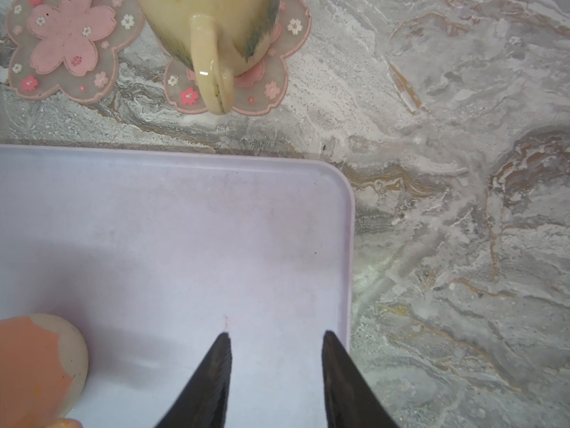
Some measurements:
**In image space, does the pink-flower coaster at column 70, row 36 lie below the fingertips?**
no

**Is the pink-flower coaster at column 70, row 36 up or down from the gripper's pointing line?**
up

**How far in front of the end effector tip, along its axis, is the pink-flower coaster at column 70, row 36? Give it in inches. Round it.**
9

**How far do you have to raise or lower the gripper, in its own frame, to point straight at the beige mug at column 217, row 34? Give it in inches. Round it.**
up by 4

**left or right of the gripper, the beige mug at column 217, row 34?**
left

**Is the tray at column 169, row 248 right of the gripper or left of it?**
left

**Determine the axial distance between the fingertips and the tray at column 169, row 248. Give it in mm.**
115

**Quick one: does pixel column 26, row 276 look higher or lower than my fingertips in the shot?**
higher

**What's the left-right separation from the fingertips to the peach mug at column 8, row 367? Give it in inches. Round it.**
left by 6

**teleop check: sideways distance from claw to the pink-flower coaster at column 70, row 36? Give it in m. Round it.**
left by 0.21

